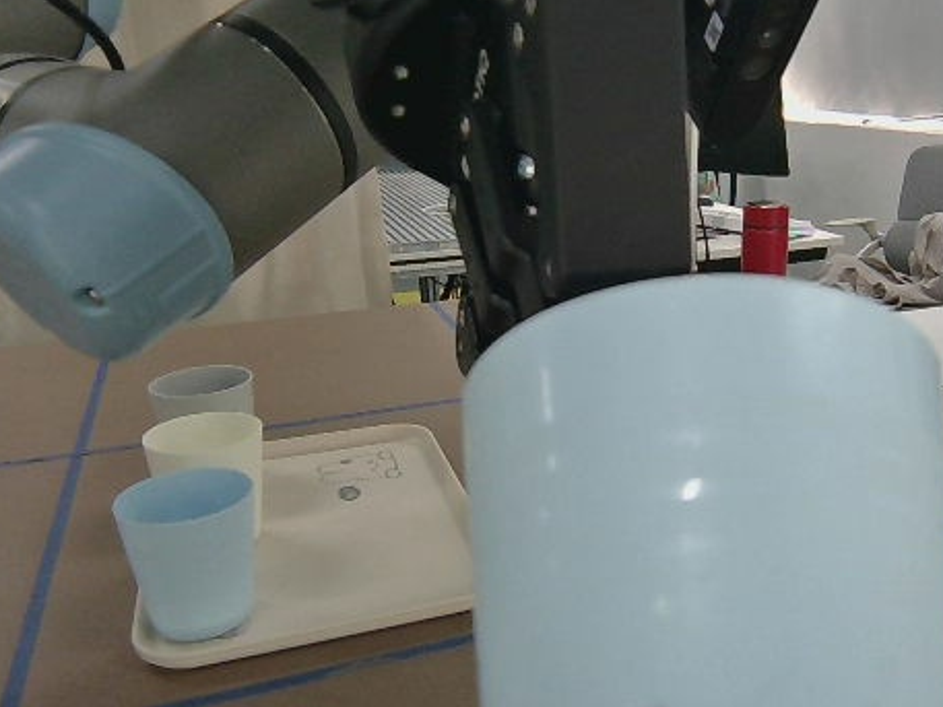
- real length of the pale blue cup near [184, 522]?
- 10.1 centimeters
